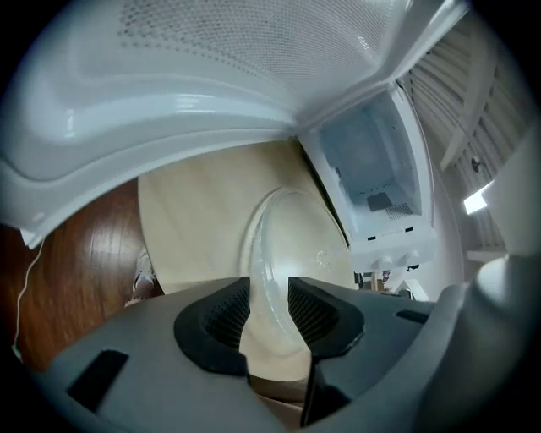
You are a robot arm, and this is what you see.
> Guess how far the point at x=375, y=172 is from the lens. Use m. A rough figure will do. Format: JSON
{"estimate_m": 0.40}
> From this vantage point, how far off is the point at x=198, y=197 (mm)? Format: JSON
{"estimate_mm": 95}
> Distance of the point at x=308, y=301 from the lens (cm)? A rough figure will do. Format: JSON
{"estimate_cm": 7}
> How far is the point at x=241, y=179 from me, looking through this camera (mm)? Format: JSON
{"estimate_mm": 133}
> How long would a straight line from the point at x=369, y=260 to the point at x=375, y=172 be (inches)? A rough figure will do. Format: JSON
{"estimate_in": 13}
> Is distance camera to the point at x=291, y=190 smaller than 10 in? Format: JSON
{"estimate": true}
